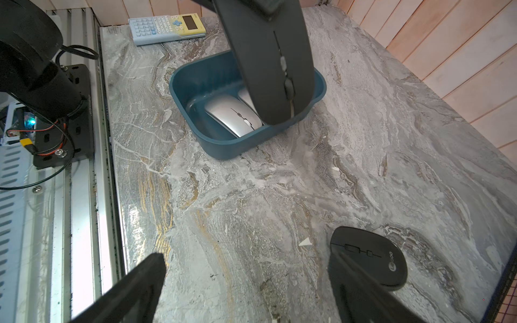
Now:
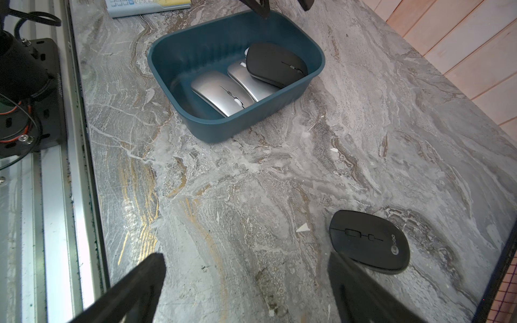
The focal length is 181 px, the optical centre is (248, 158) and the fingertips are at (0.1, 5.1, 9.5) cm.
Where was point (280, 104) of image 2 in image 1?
[285, 125]
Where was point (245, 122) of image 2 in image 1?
[253, 142]
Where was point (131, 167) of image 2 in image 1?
[149, 180]
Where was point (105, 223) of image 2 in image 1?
[125, 231]
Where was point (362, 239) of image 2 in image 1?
[361, 255]
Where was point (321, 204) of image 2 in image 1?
[323, 220]
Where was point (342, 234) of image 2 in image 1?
[342, 249]
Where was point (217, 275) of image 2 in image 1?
[224, 284]
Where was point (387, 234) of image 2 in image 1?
[385, 251]
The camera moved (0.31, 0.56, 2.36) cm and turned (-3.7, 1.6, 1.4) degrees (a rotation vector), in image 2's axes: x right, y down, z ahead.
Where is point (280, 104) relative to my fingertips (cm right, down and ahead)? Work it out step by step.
Match in image 1: (285, 125)
Lens distortion: small
Corrected for the turn = (285, 125) rotated by (3.7, -1.6, -1.4) degrees = (279, 112)
Disparity in y = 112 − 104 = 8 px, too small to triangulate
Estimated depth ≈ 27.8 cm
Right of the camera ≈ 4.9 cm
Down from the camera ≈ -7.9 cm
Offset = (right, down, depth) − fingertips = (4.9, -7.9, 27.8) − (0.1, 5.1, 9.5) = (4.8, -13.0, 18.3) cm
Between the fingers? no
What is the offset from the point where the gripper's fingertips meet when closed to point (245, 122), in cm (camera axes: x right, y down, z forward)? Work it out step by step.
Match in image 1: (253, 142)
Lens distortion: small
Corrected for the turn = (253, 142) rotated by (3.7, -1.6, -1.4) degrees = (247, 130)
Disparity in y = 130 − 122 = 8 px, too small to triangulate
Estimated depth ≈ 25.2 cm
Right of the camera ≈ -0.3 cm
Down from the camera ≈ -4.7 cm
Offset = (right, down, depth) − fingertips = (-0.3, -4.7, 25.2) − (0.1, 5.1, 9.5) = (-0.4, -9.8, 15.7) cm
Between the fingers? no
